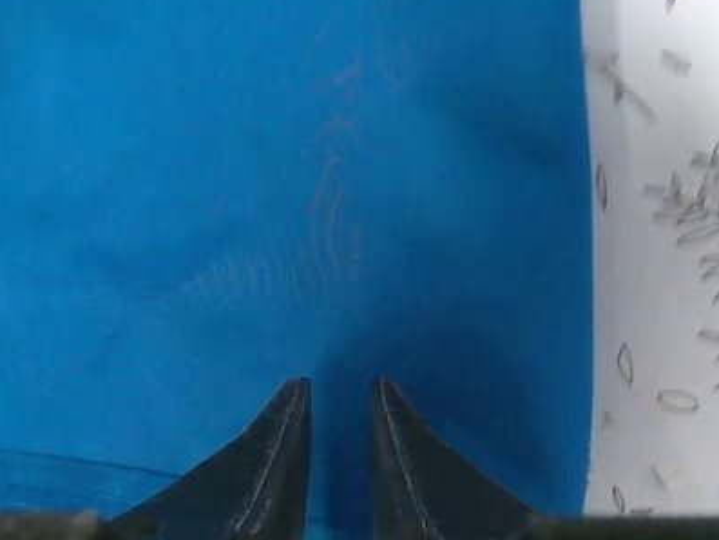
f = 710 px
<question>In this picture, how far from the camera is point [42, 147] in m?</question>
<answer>0.199 m.</answer>
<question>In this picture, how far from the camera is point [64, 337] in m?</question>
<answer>0.201 m.</answer>
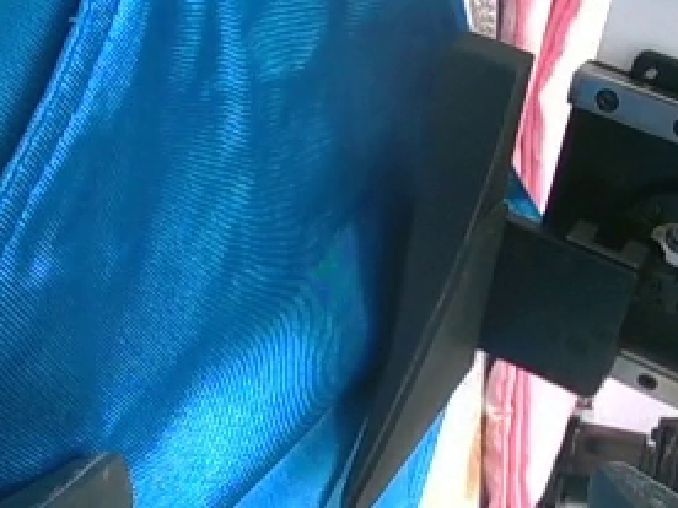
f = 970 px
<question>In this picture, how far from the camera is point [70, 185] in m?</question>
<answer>0.133 m.</answer>
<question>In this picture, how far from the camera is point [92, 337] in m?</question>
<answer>0.144 m.</answer>
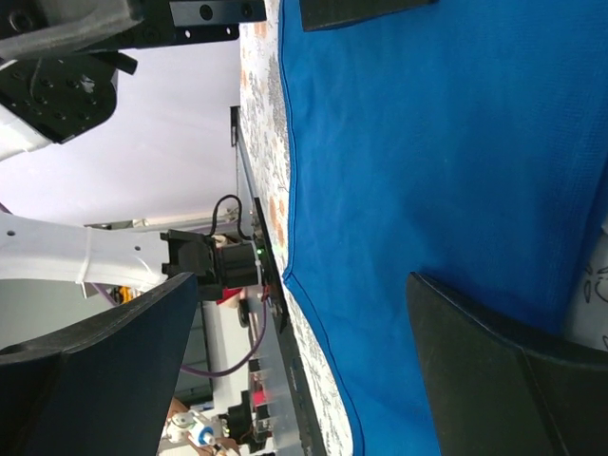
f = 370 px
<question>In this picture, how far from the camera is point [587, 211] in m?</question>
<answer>0.081 m.</answer>
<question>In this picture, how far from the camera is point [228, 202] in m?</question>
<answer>0.888 m.</answer>
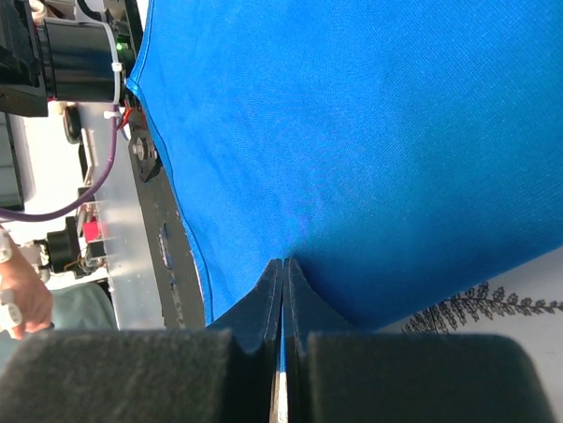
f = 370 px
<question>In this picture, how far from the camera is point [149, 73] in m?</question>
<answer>0.266 m.</answer>
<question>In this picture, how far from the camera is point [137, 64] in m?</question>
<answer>0.287 m.</answer>
